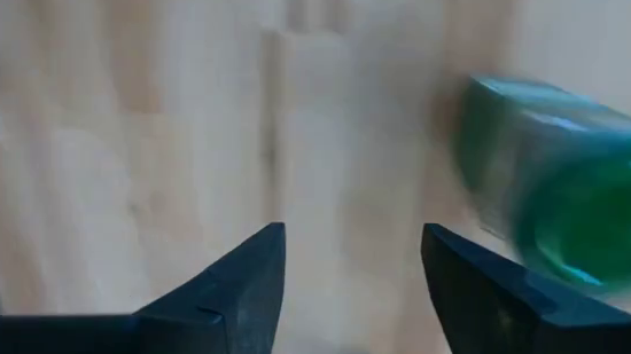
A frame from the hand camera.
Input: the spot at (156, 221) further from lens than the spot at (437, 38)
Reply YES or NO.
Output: YES
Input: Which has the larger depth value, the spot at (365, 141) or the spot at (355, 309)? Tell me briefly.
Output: The spot at (355, 309) lies farther out.
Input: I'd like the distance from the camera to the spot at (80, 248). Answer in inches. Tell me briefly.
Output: About 10.4 inches.
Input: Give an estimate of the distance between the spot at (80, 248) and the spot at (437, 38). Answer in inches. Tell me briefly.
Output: Roughly 10.5 inches in a straight line.
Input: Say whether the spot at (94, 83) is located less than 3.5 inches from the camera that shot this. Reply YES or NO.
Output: NO
